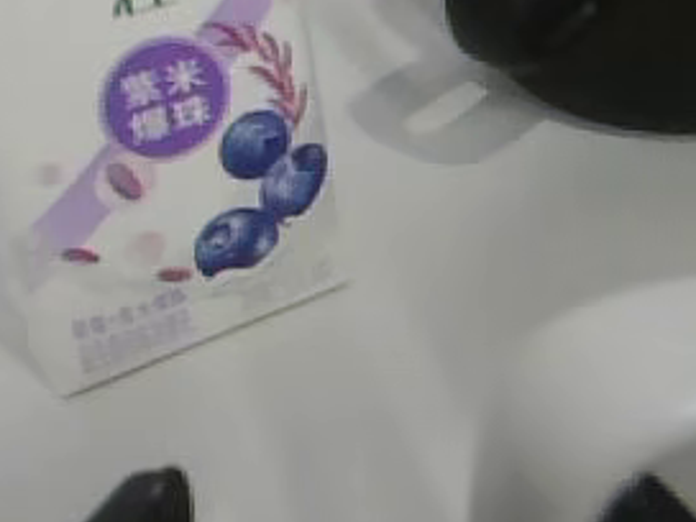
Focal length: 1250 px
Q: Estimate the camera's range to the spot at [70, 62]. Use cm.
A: 17.4 cm.
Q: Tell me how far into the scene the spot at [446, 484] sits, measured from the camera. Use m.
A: 0.181 m.
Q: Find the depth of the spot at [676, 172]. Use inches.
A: 9.3 in.
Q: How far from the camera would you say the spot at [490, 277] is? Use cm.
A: 21.7 cm.
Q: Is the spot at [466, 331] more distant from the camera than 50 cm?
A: No.
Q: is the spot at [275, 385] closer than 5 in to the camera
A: No.
